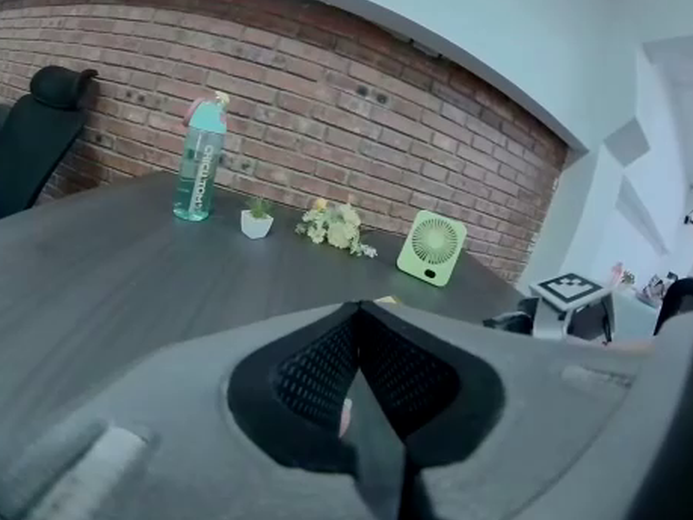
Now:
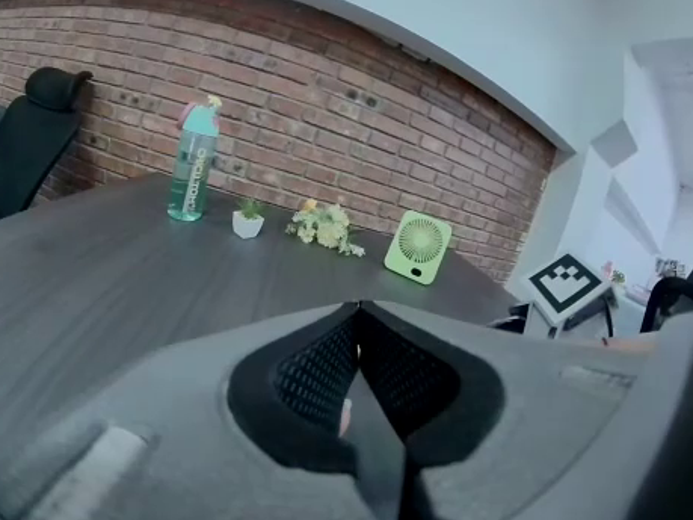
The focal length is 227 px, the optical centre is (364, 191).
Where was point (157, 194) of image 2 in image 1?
[163, 193]
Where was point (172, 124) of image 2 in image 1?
[179, 122]
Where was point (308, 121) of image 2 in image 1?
[318, 118]
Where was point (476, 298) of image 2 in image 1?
[488, 300]
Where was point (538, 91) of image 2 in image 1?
[550, 88]
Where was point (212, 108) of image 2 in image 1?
[219, 104]
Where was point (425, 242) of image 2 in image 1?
[439, 243]
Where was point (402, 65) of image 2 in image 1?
[413, 61]
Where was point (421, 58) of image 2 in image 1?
[433, 54]
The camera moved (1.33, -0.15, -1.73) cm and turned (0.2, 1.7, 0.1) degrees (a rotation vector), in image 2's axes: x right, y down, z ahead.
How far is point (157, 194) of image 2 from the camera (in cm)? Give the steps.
Match in image 1: (163, 193)
Lens distortion: too large to triangulate
Depth by eye ≈ 48.5 cm
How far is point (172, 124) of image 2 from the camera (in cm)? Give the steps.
Match in image 1: (179, 122)
Lens distortion: too large to triangulate
Depth by eye ≈ 62.2 cm
